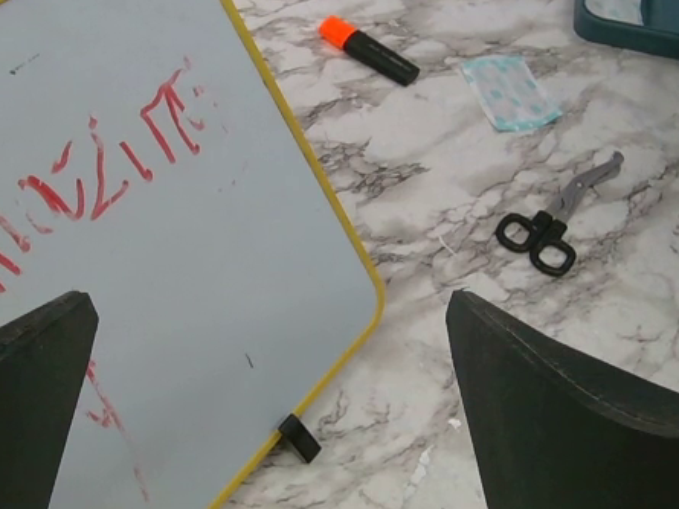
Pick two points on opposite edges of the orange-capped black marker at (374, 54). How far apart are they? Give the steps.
Physical size ≈ 10.8 cm
Endpoints: (322, 22), (414, 80)
Apparent size = √((414 - 322)² + (80 - 22)²) = 109 px
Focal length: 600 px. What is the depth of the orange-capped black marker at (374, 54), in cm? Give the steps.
Depth = focal length · physical size / apparent size = 600 · 10.8 / 109 = 59.4 cm
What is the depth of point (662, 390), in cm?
8.6
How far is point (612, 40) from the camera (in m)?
0.583
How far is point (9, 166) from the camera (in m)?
0.254
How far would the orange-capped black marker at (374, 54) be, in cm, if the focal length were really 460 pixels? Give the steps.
Depth = focal length · physical size / apparent size = 460 · 10.8 / 109 = 45.6 cm
